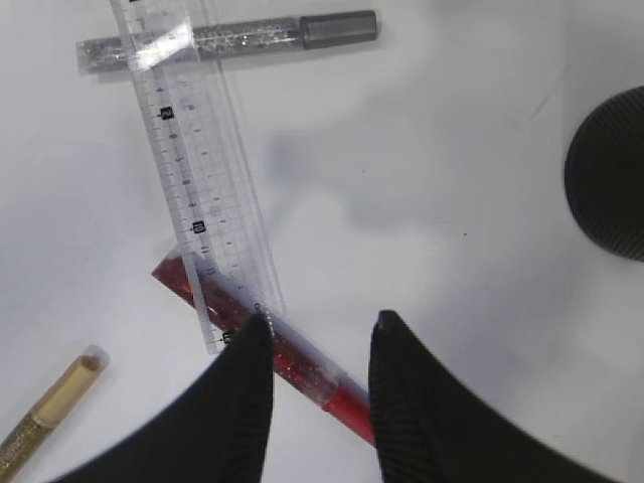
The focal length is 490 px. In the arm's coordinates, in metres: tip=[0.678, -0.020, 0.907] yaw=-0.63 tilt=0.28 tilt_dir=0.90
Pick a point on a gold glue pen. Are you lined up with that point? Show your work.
Gold glue pen: pixel (45, 417)
Going straight down, the gripper lands at: (311, 244)
Gap right in the picture ~ -0.118 m
Gap up in the picture ~ -0.074 m
Picture right, in the arm's axes = (cos(yaw), sin(yaw)) = (cos(-0.63), sin(-0.63)) = (0.808, -0.589)
Picture up, in the arm's axes = (-sin(yaw), cos(yaw)) = (0.589, 0.808)
Move = gap right * picture right + gap up * picture up = -0.118 * (0.808, -0.589) + (-0.074) * (0.589, 0.808) = (-0.139, 0.010) m
Target = tip + move = (0.678, -0.020) + (-0.139, 0.010) = (0.539, -0.010) m
Distance to move = sqrt((-0.139)**2 + 0.010**2) = 0.139 m
Lined up (within 0.02 m)? 0.139 >= 0.02, so no
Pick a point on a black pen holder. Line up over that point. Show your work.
Black pen holder: pixel (609, 171)
Going straight down, the gripper lands at: (311, 244)
Gap right in the picture ~ 0.128 m
Gap up in the picture ~ 0.034 m
Picture right, in the arm's axes = (cos(yaw), sin(yaw)) = (cos(-0.63), sin(-0.63)) = (0.808, -0.589)
Picture up, in the arm's axes = (-sin(yaw), cos(yaw)) = (0.589, 0.808)
Move = gap right * picture right + gap up * picture up = 0.128 * (0.808, -0.589) + 0.034 * (0.589, 0.808) = (0.123, -0.048) m
Target = tip + move = (0.678, -0.020) + (0.123, -0.048) = (0.801, -0.068) m
Distance to move = sqrt(0.123**2 + (-0.048)**2) = 0.132 m
Lined up already (within 0.02 m)? 0.132 >= 0.02, so no
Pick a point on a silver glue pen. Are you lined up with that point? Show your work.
Silver glue pen: pixel (222, 37)
Going straight down, the gripper lands at: (311, 244)
Gap right in the picture ~ -0.037 m
Gap up in the picture ~ 0.090 m
Picture right, in the arm's axes = (cos(yaw), sin(yaw)) = (cos(-0.63), sin(-0.63)) = (0.808, -0.589)
Picture up, in the arm's axes = (-sin(yaw), cos(yaw)) = (0.589, 0.808)
Move = gap right * picture right + gap up * picture up = -0.037 * (0.808, -0.589) + 0.090 * (0.589, 0.808) = (0.023, 0.095) m
Target = tip + move = (0.678, -0.020) + (0.023, 0.095) = (0.701, 0.075) m
Distance to move = sqrt(0.023**2 + 0.095**2) = 0.098 m
Lined up (within 0.02 m)? 0.098 >= 0.02, so no
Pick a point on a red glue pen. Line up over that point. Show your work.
Red glue pen: pixel (303, 367)
Going straight down, the gripper lands at: (311, 244)
Gap right in the picture ~ -0.004 m
Gap up in the picture ~ -0.054 m
Picture right, in the arm's axes = (cos(yaw), sin(yaw)) = (cos(-0.63), sin(-0.63)) = (0.808, -0.589)
Picture up, in the arm's axes = (-sin(yaw), cos(yaw)) = (0.589, 0.808)
Move = gap right * picture right + gap up * picture up = -0.004 * (0.808, -0.589) + (-0.054) * (0.589, 0.808) = (-0.035, -0.041) m
Target = tip + move = (0.678, -0.020) + (-0.035, -0.041) = (0.643, -0.061) m
Distance to move = sqrt((-0.035)**2 + (-0.041)**2) = 0.054 m
Lined up already (within 0.02 m)? 0.054 >= 0.02, so no
